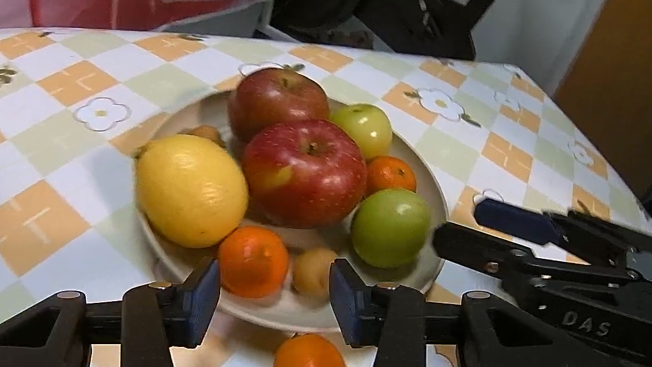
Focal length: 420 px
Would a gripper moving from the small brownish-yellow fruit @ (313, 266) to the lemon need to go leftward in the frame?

Yes.

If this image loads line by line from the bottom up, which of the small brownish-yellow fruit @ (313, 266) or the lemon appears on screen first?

The small brownish-yellow fruit.

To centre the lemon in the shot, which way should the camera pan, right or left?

Left.

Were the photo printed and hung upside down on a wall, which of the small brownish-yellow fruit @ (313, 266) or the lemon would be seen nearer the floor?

The lemon.

